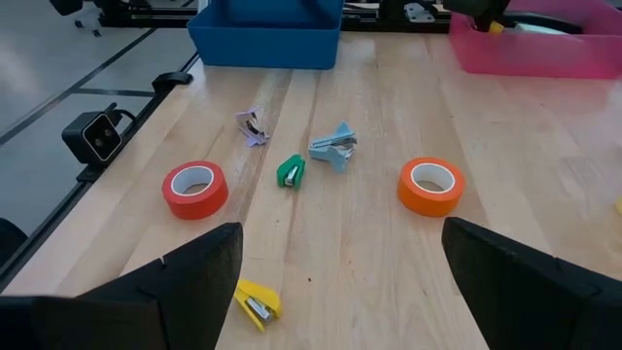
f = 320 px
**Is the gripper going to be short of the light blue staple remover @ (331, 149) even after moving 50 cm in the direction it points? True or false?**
False.

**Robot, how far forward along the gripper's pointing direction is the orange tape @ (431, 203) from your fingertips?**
About 17 cm.

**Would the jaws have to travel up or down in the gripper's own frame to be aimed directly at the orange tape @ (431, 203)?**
Down.

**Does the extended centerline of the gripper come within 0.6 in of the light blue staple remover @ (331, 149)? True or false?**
False.

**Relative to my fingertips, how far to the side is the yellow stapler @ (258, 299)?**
5 cm to the left.

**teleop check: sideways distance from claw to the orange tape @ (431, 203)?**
10 cm to the right.

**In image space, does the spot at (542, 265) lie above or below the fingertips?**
Below.

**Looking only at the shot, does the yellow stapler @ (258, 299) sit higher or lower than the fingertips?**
Lower.

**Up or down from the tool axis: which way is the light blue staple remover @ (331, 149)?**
Down.

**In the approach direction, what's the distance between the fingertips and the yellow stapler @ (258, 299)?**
About 9 cm.

